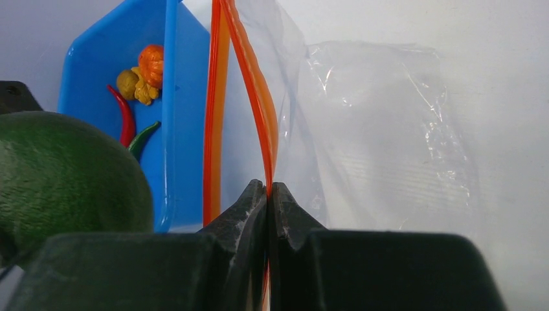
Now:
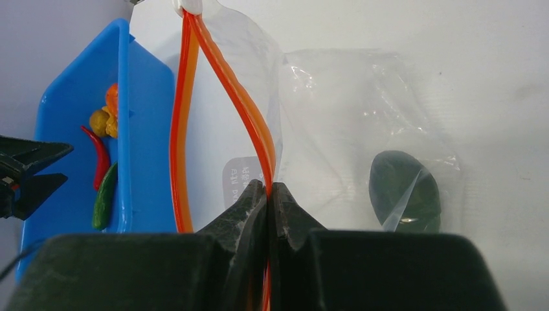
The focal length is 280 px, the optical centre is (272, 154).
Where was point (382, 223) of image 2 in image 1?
hidden
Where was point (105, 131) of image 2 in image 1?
[134, 95]
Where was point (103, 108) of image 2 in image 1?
[132, 69]
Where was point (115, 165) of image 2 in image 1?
[144, 134]
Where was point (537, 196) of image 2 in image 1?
out of view
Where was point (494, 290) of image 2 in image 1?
on the gripper
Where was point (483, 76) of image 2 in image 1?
out of view
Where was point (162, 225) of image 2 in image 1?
[199, 213]
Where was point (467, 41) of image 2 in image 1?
out of view
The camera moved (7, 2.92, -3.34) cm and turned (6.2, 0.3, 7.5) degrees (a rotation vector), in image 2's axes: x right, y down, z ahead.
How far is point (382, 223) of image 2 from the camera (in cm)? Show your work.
In image 1: hidden, so can't triangulate
Estimated depth ≈ 29.2 cm
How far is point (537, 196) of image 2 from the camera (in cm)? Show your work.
In image 1: out of view, so can't triangulate
Estimated depth ≈ 23.2 cm
